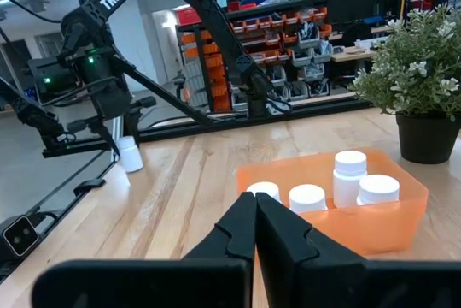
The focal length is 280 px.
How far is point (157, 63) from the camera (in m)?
4.50
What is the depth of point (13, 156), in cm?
348.6
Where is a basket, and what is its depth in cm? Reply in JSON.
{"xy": [373, 229], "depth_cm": 26.5}
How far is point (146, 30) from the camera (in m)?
4.32
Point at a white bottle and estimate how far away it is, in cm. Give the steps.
Location: (131, 155)
Endpoints: (125, 137), (133, 171)
Size in the image = √((133 - 125)² + (171 - 137)²) = 35 px
Actual size ≈ 7.6 cm
Depth = focal length · actual size / size in the image = 280 · 7.6 / 35 = 60.8 cm
